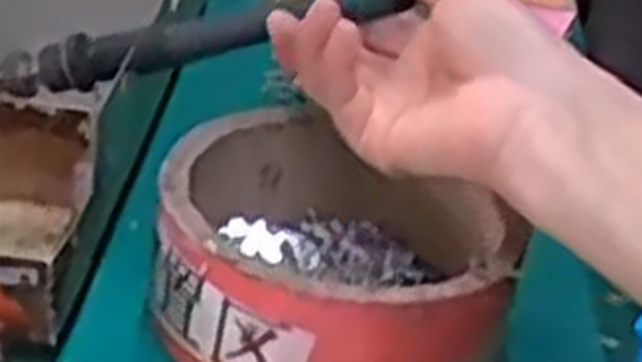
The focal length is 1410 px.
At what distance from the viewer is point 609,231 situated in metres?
0.43

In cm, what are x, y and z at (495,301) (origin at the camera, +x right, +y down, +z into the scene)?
(5.4, 3.8, 45.4)

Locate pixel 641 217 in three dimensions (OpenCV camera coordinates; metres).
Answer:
(0.092, 0.010, 0.420)

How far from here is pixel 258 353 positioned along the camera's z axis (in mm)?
443

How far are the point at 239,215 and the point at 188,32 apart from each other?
6.9cm

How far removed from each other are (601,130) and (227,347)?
0.13 metres

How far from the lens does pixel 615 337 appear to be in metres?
0.52

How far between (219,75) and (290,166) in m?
0.12

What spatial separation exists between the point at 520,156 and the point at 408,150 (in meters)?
0.04

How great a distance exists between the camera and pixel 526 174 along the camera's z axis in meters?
0.43

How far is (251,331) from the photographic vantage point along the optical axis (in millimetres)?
441

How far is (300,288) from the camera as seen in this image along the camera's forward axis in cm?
43.0

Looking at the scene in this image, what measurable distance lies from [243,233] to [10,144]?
0.09 meters

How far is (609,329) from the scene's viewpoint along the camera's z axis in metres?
0.53

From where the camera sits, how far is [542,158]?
0.43 meters

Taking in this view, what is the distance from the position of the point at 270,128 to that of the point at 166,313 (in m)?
0.09

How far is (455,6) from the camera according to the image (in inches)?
17.91

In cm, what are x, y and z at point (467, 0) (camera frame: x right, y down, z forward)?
(4.6, -5.7, 45.1)
